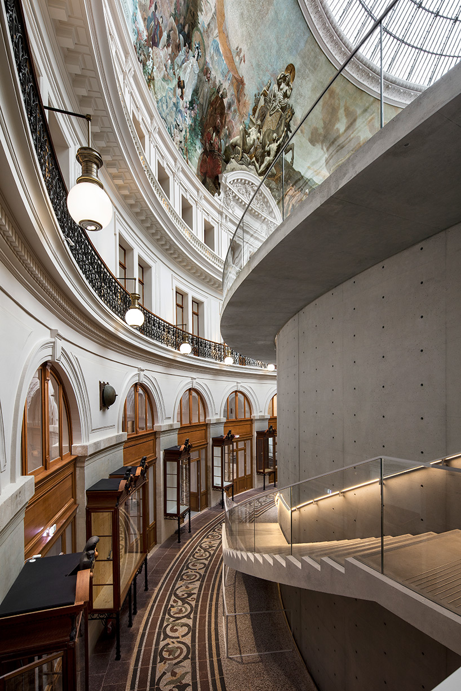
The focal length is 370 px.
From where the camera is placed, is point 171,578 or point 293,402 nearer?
point 293,402

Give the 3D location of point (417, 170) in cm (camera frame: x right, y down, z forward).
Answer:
(163, -152, 324)

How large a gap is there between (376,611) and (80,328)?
243 inches

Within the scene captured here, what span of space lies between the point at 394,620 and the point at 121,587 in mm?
4863

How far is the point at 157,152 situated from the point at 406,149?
37.7 ft

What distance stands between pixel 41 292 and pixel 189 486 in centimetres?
999

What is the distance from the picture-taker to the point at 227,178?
1783cm

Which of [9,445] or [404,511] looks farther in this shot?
[9,445]

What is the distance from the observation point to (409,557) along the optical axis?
314cm

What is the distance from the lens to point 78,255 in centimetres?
614

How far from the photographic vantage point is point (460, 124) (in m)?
2.78

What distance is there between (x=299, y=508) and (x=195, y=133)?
15.0 metres

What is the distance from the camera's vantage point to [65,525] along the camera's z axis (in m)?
6.08

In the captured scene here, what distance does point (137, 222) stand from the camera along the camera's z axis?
11453 mm

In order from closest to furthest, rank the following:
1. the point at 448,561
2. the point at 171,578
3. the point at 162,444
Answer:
the point at 448,561, the point at 171,578, the point at 162,444

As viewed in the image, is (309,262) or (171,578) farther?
(171,578)

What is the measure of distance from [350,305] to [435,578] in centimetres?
365

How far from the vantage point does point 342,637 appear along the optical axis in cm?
516

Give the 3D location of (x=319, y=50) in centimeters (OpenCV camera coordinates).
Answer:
(380, -1261, 1590)

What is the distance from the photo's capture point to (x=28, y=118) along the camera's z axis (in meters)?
3.58

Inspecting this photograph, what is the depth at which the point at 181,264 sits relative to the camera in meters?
14.5

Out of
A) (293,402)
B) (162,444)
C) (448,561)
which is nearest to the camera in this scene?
(448,561)

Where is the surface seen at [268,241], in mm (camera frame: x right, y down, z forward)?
(520, -1416, 5074)
